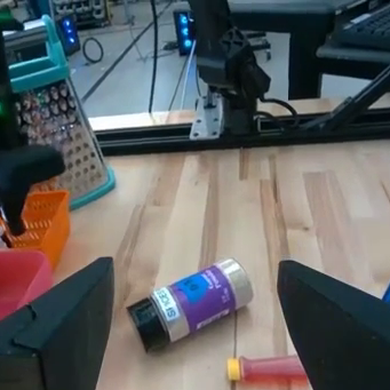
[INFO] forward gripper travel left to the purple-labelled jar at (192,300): 18 cm.
